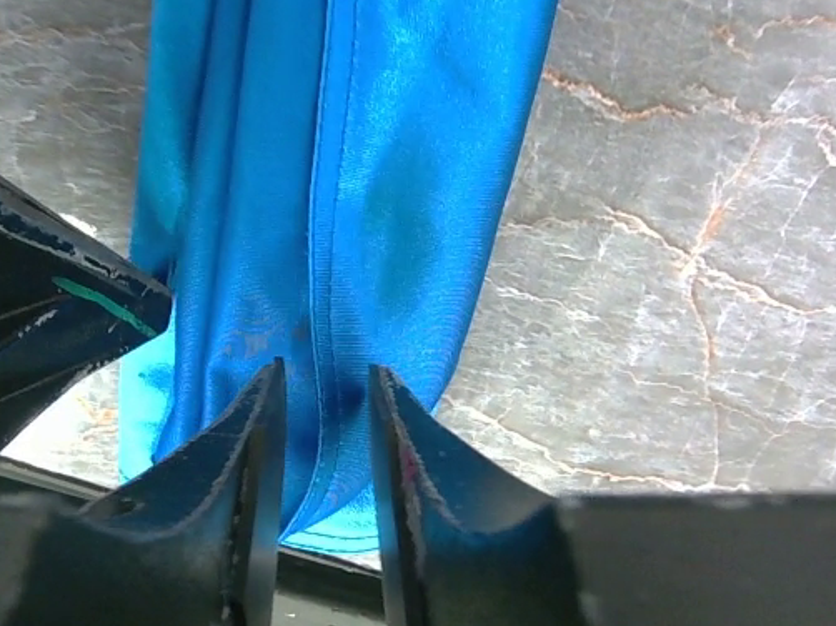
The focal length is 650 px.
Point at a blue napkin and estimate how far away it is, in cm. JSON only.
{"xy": [350, 37], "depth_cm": 13.9}
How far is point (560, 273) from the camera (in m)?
0.18
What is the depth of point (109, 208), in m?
0.17
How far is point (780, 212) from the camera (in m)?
0.17
